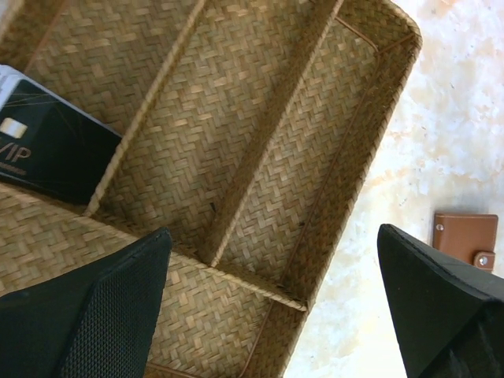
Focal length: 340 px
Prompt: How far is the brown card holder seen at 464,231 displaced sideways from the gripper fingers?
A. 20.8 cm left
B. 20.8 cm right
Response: B

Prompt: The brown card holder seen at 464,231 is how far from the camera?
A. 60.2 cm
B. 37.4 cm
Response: B

